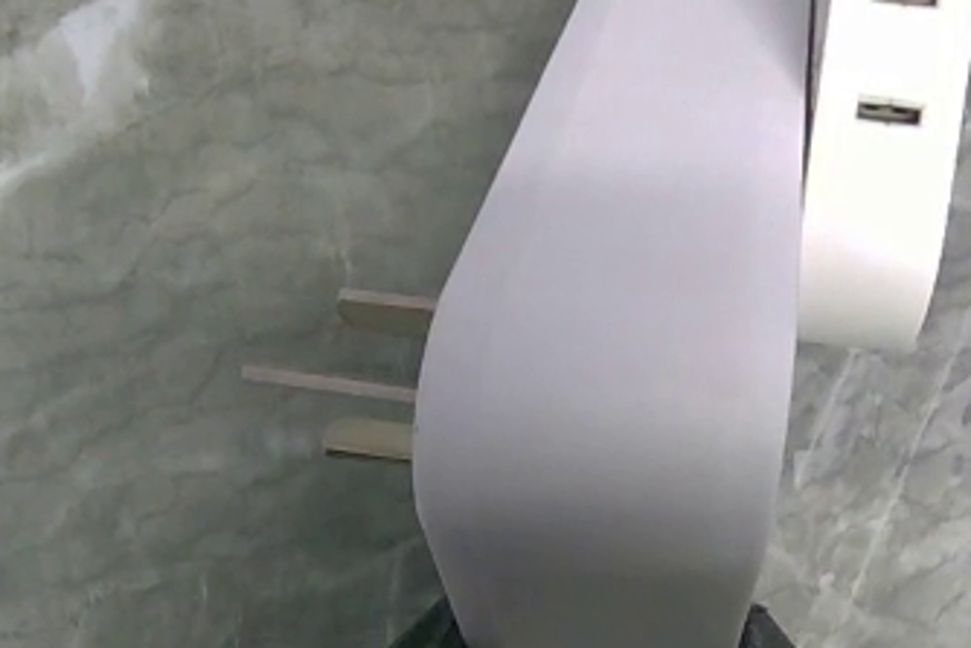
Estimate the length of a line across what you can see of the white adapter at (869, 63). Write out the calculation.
True size ≈ 1.6 cm
Edges: (816, 56), (966, 78)
Apparent size = √((966 - 816)² + (78 - 56)²) = 152 px
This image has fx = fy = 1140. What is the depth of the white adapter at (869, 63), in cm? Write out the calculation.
Distance from the camera = focal length · true size / apparent size = 1140 · 1.6 / 152 = 12.0 cm
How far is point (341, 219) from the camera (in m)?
0.178
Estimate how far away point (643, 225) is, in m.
0.103
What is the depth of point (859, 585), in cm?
25.8
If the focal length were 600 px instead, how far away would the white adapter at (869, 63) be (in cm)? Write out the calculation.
Distance from the camera = focal length · true size / apparent size = 600 · 1.6 / 152 = 6.3 cm
